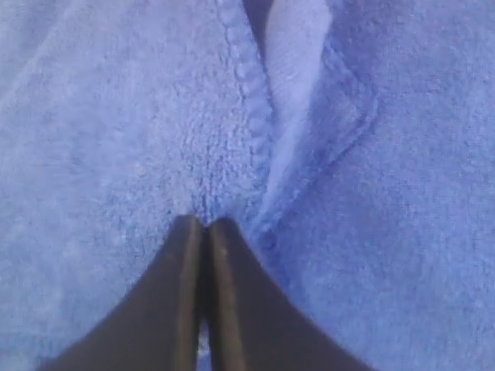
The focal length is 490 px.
Q: Left or right: which way must the jaws travel to line up with the stitched hem @ x=244, y=68?
A: Right.
Q: How far ahead along the tool axis is the stitched hem @ x=244, y=68 from the TCP?
A: Close to 3.5 cm.
